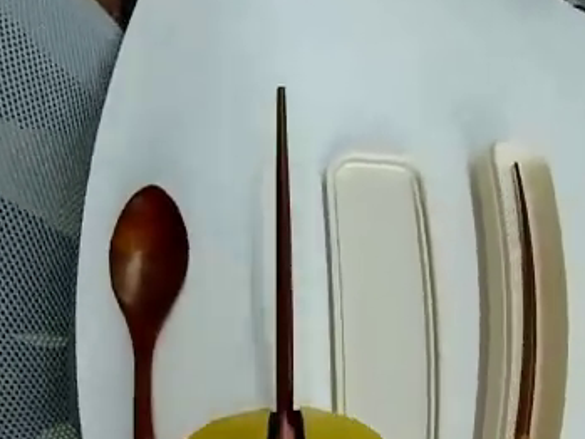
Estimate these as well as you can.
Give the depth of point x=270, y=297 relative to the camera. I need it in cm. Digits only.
17
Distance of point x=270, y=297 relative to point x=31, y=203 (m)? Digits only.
0.14
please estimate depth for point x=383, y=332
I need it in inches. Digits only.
7
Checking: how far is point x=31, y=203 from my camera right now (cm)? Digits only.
15
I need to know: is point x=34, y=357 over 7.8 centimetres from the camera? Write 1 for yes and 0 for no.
1
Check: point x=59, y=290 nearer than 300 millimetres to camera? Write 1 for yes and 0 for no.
1
